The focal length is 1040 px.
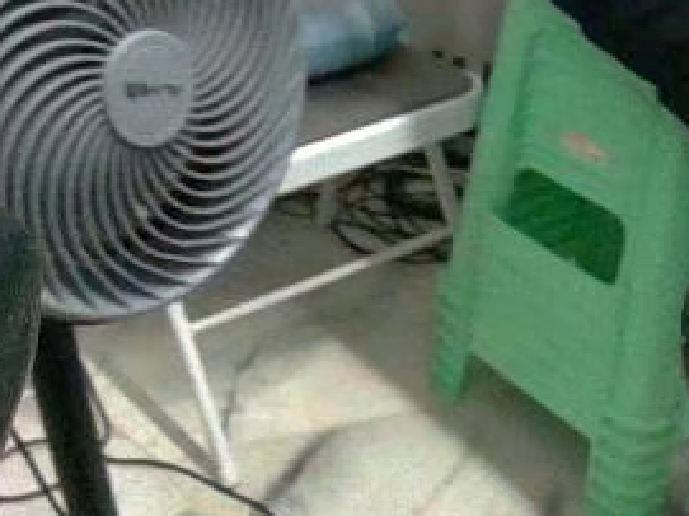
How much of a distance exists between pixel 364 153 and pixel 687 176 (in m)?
0.329

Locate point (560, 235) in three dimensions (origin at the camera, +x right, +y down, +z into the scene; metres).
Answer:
(0.234, -0.026, 1.139)

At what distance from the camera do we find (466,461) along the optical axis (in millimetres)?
1226

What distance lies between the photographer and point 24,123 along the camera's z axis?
0.500 meters

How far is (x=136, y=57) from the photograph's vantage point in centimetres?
53.2

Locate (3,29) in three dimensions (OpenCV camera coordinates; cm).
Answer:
(-16.2, -10.9, 48.0)

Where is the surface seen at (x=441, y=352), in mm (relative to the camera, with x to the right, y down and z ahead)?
(117, 115, 1288)

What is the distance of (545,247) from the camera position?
3.736 ft

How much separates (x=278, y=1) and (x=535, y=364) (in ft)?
2.231

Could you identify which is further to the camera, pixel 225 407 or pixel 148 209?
pixel 225 407

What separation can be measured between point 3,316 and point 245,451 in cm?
117.2

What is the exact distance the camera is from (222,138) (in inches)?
23.61

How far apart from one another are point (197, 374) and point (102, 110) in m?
0.676

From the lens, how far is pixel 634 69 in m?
0.899

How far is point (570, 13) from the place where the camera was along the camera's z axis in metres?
0.924

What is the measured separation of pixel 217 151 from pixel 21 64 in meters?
0.144

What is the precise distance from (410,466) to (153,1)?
79.9cm

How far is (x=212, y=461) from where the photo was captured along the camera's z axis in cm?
121.1

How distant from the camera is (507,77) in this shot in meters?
1.100
